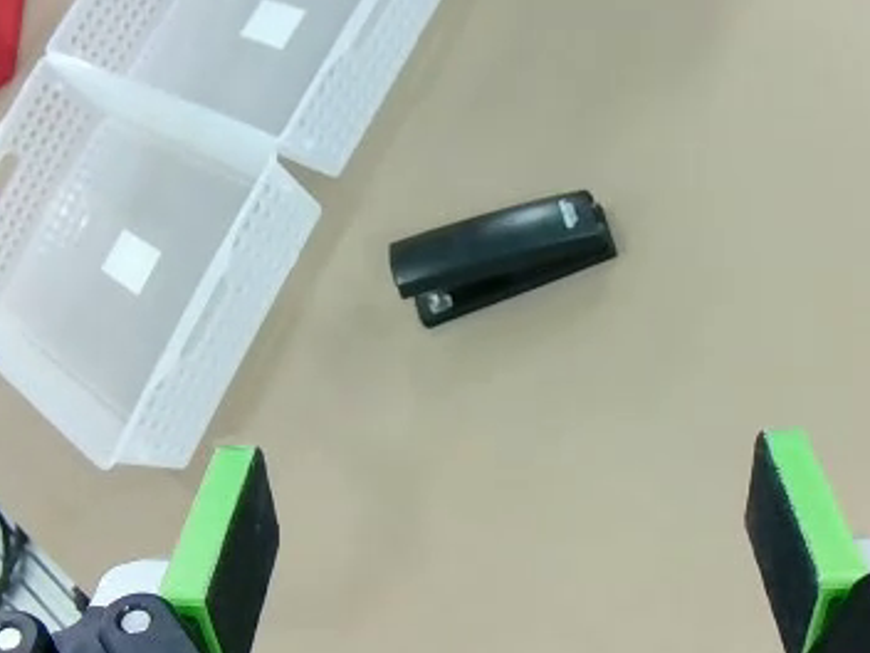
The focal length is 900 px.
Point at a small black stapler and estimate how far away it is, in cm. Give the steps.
Pixel: (460, 268)
Edges: (398, 289), (606, 220)
Span in the image = sqrt((606 - 398)**2 + (289 - 220)**2) = 219 px
Real span ~ 11.5 cm
Distance from the camera = focal length * real span / span in the image = 900 * 11.5 / 219 = 47.3 cm
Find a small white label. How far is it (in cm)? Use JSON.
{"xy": [275, 21], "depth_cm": 66.1}
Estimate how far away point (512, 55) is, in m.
0.57
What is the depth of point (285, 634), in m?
0.47
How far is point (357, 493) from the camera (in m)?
0.49
